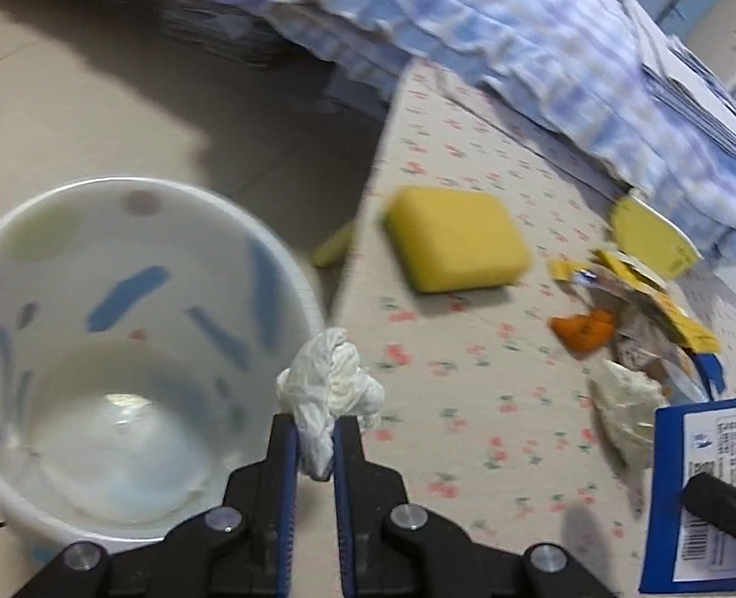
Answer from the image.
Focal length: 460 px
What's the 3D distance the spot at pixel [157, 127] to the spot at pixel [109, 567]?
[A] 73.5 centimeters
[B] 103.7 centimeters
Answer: A
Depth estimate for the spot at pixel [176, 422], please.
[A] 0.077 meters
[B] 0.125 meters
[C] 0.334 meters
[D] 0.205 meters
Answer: C
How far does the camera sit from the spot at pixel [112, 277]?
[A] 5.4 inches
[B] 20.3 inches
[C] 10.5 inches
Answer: C
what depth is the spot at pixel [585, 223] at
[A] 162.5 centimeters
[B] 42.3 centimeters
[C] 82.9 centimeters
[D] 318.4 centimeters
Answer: B
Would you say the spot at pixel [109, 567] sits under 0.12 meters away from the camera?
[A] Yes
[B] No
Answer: A
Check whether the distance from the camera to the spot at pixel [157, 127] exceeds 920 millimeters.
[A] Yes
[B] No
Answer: B
